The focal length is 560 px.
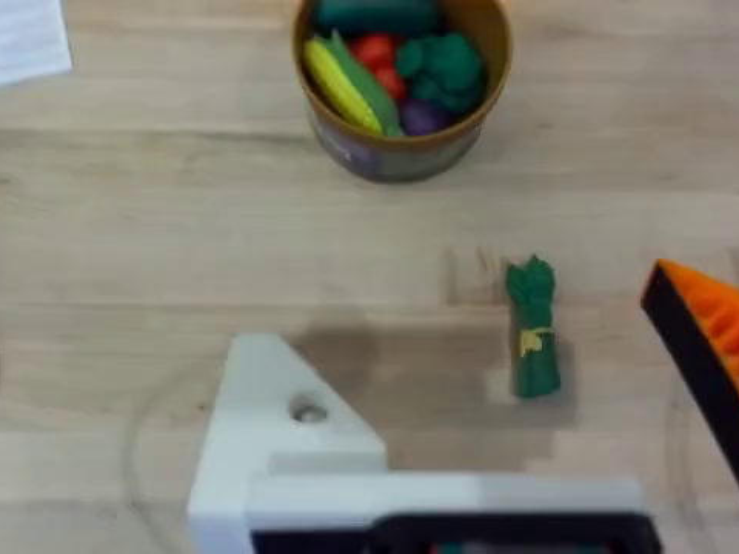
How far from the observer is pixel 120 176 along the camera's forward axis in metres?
0.454

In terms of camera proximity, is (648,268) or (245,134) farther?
(245,134)

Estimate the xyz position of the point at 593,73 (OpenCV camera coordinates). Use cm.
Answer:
(19.6, -17.8, 48.6)

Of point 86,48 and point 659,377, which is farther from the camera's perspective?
point 86,48

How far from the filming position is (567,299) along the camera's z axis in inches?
16.80

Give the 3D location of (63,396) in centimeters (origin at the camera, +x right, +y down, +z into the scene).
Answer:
(-21.8, 8.5, 40.5)

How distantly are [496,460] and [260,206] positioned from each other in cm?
26.2

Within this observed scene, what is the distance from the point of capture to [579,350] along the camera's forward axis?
41.6cm

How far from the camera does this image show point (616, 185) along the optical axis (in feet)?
1.489

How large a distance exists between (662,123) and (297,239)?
323 mm

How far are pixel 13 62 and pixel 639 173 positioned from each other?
53.2cm

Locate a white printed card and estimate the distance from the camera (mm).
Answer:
(2, 37), 490 mm

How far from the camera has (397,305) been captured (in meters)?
0.425

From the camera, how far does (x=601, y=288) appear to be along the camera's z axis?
16.90 inches

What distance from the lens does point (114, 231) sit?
440 millimetres

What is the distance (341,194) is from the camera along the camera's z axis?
450mm

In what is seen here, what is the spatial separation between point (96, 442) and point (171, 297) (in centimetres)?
11.3
